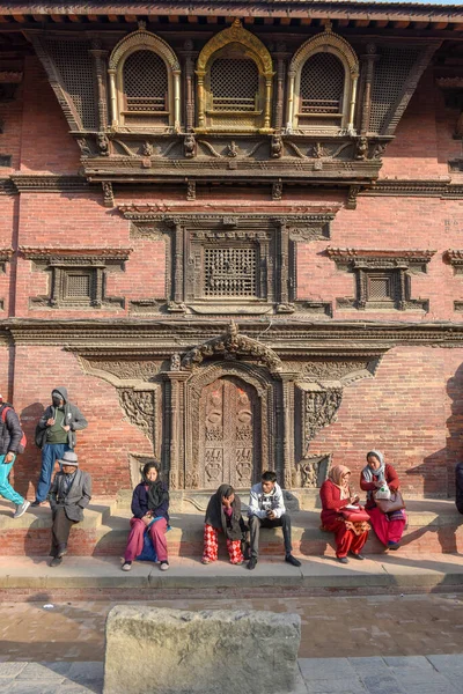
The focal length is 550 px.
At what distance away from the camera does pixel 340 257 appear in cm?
983

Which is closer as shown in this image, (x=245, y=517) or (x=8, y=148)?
(x=245, y=517)

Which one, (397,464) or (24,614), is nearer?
(24,614)

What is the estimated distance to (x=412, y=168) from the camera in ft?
33.1

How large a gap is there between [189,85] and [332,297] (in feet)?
14.5

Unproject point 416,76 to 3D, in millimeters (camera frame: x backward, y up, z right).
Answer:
(-9430, 4666, 3187)

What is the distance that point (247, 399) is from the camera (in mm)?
9695

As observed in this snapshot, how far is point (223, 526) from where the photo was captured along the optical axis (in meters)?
7.12

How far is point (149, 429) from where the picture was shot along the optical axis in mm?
9461

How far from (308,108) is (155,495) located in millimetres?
7072

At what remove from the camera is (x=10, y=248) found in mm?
9742

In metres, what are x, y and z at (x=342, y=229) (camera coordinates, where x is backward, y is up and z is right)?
(-9.93, 2.14, 2.01)

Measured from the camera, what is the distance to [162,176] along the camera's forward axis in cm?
961

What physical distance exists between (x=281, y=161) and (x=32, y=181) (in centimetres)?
445

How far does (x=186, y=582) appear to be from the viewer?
663 cm

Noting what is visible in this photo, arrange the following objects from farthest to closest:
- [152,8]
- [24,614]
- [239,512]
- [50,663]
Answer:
1. [152,8]
2. [239,512]
3. [24,614]
4. [50,663]

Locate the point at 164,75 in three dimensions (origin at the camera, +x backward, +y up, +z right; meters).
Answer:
(-9.53, 4.74, -1.16)

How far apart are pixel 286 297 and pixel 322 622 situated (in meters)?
5.45

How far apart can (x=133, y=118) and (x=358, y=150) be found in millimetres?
4020

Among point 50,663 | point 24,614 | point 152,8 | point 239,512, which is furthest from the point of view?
point 152,8

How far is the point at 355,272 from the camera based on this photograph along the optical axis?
988cm

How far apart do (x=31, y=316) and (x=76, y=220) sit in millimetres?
1895

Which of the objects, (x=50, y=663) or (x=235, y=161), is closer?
(x=50, y=663)
